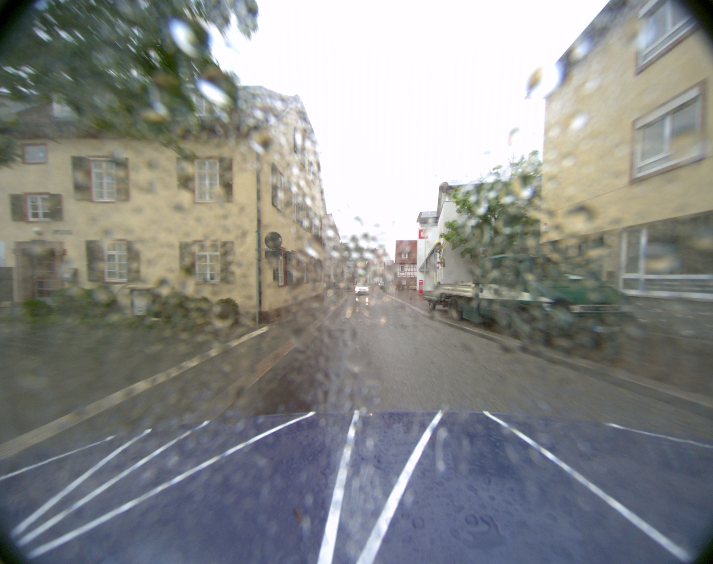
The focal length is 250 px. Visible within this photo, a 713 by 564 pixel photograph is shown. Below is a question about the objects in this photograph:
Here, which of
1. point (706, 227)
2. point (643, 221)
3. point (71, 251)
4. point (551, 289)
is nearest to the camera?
point (551, 289)

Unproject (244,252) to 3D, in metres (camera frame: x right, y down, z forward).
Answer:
(-4.03, -1.13, 8.88)

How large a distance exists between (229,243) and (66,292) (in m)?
5.38

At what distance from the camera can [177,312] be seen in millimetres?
8190

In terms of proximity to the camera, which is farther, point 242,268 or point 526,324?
point 242,268

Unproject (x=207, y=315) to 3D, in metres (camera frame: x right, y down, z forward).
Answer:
(-4.77, 0.96, 7.94)

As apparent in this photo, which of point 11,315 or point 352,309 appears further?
point 352,309

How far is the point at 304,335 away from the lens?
803cm

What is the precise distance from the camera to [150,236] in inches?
355

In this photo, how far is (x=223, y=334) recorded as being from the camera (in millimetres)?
7646

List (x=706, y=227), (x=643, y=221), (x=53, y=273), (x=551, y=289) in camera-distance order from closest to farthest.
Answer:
(x=551, y=289) < (x=643, y=221) < (x=706, y=227) < (x=53, y=273)

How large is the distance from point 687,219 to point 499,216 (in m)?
11.6

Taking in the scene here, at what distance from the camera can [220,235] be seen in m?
8.86

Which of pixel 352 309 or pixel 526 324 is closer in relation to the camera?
pixel 526 324

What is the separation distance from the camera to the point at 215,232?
892 cm

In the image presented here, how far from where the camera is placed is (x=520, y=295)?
6.01 metres

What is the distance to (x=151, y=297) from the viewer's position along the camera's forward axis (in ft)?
24.0

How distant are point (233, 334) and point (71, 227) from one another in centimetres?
765

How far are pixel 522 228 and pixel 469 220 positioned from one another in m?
4.22

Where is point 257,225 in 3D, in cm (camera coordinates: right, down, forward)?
(-349, -205, 865)

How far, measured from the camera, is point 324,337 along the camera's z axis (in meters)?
7.72

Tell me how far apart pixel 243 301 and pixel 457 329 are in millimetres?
7584

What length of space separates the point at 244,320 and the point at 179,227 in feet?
13.3
